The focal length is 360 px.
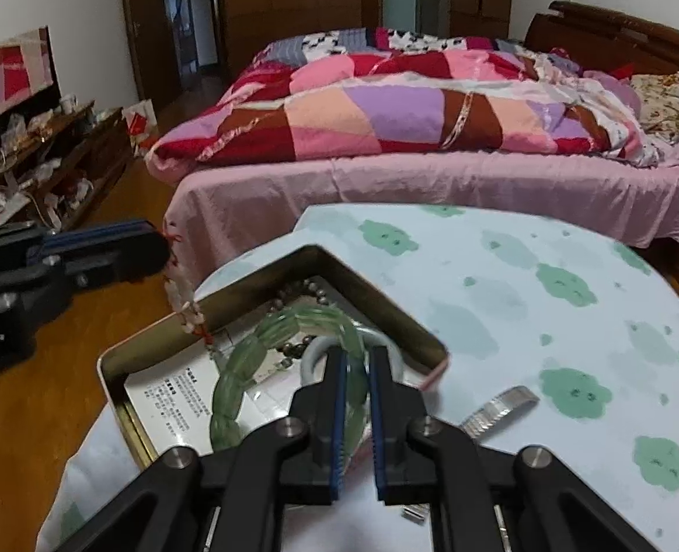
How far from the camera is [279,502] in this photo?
64 mm

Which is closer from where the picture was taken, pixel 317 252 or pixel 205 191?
pixel 317 252

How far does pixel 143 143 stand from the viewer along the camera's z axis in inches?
88.68

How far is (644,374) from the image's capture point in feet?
0.733

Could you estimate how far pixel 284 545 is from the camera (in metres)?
0.170

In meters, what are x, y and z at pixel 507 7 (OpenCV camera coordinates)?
(1.584, -2.561, 2.415)

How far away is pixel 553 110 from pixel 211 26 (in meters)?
4.579

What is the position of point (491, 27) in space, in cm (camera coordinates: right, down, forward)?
(142.8, -235.2, 256.7)

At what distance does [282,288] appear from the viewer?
30.6 centimetres

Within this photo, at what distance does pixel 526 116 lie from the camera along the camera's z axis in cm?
88.5

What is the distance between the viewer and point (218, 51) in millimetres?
3884

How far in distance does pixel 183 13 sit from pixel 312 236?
4703 millimetres

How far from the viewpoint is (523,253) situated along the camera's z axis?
34.3 centimetres

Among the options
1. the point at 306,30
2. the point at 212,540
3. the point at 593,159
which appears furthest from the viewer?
the point at 306,30

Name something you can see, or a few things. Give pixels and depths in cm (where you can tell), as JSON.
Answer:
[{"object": "dark bead bracelet", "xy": [305, 290]}, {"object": "green jade bracelet", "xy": [241, 365]}, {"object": "tin tray", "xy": [425, 339], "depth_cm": 23.8}, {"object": "silver band", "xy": [501, 409]}, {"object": "cloud-print tablecloth", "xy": [597, 312], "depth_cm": 27.9}]

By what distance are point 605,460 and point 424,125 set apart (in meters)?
0.827

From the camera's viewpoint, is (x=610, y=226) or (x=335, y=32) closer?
(x=610, y=226)
